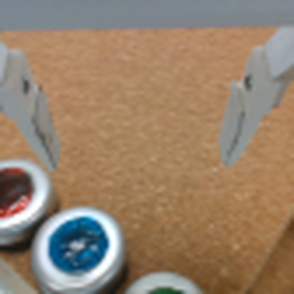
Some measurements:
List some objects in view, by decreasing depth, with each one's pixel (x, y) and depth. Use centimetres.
1. silver jar with blue lid: [26, 194], 28.8 cm
2. silver jar with blue lid: [78, 250], 25.6 cm

